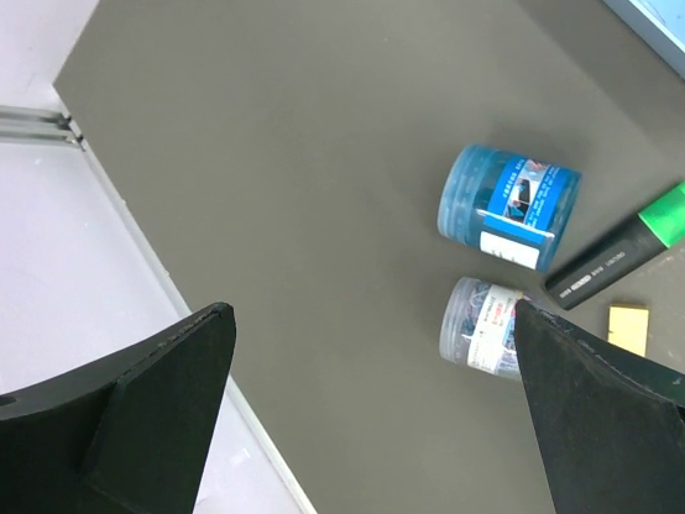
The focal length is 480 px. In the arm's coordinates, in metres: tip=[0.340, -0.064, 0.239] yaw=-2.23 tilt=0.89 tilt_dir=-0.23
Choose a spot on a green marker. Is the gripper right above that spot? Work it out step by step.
Green marker: pixel (681, 210)
Where the gripper would land: (502, 260)
Error right in the image ~ 0.097 m
Error up in the image ~ 0.031 m
Image right, in the arm's axes = (cos(yaw), sin(yaw)) = (cos(-2.23), sin(-2.23)) = (-0.612, -0.790)
Image up, in the arm's axes = (-sin(yaw), cos(yaw)) = (0.790, -0.612)
Move = error right * image right + error up * image up = 0.097 * (-0.612, -0.790) + 0.031 * (0.790, -0.612) = (-0.035, -0.096) m
Target = tip + move = (0.340, -0.064) + (-0.035, -0.096) = (0.305, -0.160) m
Distance to move = sqrt((-0.035)**2 + (-0.096)**2) = 0.102 m
Lined up (within 0.02 m)? 0.102 >= 0.02, so no
